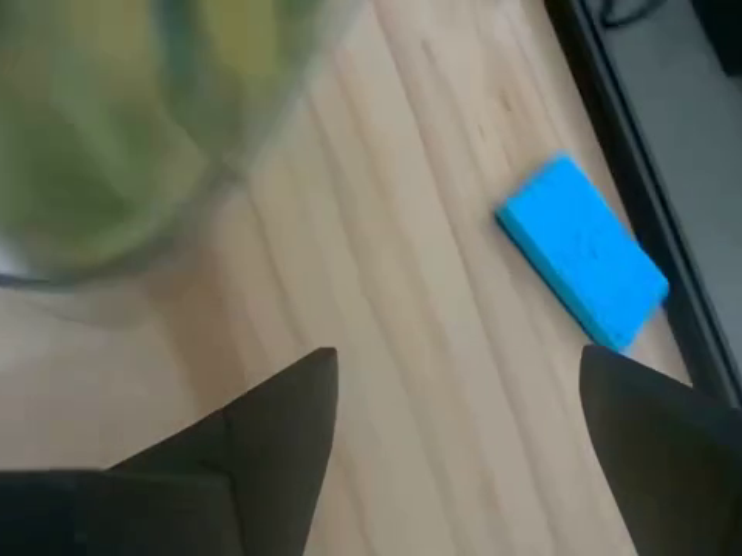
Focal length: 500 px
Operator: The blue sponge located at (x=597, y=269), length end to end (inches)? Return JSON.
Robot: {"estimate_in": 4.0}
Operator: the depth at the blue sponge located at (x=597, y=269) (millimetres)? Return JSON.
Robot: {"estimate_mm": 277}
